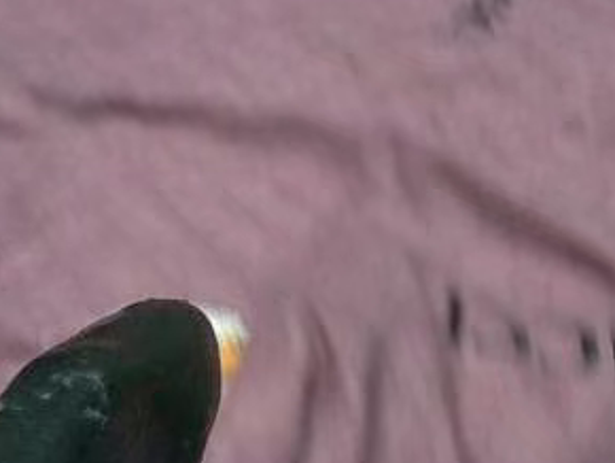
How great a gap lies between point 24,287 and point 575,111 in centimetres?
25.4

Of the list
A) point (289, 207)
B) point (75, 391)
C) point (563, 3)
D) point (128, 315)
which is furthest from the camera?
point (563, 3)

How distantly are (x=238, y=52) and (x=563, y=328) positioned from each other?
0.258 metres

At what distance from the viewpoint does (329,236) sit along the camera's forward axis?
300 mm

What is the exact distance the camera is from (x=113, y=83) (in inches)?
17.05

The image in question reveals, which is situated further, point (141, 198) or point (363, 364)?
point (141, 198)

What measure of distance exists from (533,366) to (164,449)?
0.182 m

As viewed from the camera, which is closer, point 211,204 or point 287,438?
point 287,438

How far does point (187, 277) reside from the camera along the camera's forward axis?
1.096ft

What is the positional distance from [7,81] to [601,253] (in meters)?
0.296

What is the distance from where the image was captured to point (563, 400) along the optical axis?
0.238 m

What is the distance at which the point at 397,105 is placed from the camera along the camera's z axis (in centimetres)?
41.6

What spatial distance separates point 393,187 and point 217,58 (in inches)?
6.63

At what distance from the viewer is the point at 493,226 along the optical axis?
30.3 cm

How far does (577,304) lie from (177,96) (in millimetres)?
226

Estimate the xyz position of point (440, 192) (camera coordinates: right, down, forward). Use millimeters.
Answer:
(49, -14, 317)

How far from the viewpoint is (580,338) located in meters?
0.259

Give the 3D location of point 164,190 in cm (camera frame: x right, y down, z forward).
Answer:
(-5.8, -1.7, 37.4)

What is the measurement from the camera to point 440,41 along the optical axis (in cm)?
46.0

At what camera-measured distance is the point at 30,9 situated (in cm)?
50.5

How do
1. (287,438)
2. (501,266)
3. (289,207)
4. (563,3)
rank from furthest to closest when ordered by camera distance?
(563,3) > (289,207) > (501,266) > (287,438)

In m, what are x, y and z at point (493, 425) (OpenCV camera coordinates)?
(0.050, 0.053, 0.229)

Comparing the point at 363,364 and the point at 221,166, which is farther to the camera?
the point at 221,166
